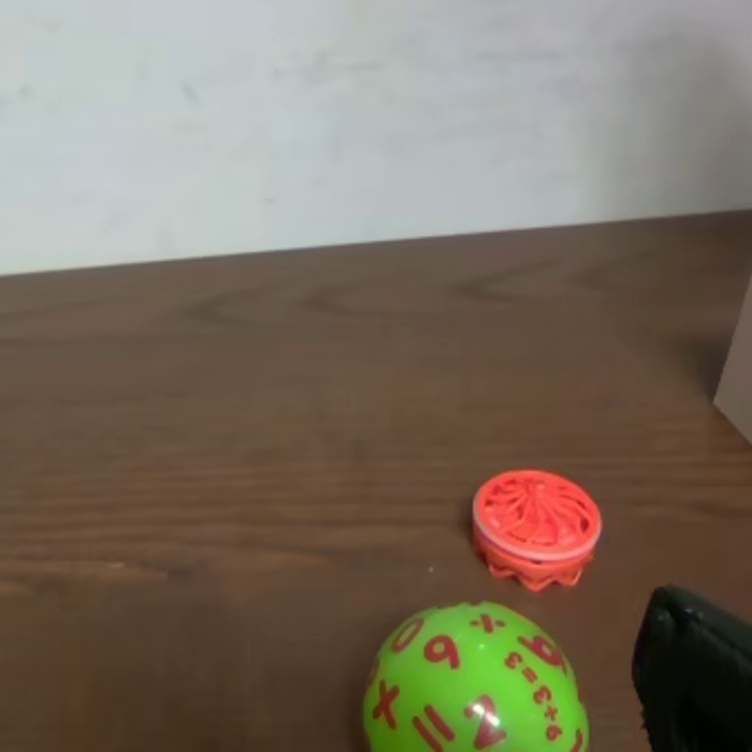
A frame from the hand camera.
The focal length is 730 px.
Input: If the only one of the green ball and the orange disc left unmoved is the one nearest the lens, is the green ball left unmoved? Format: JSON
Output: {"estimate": "yes"}
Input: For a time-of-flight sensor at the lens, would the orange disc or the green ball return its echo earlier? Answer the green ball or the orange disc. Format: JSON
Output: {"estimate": "the green ball"}
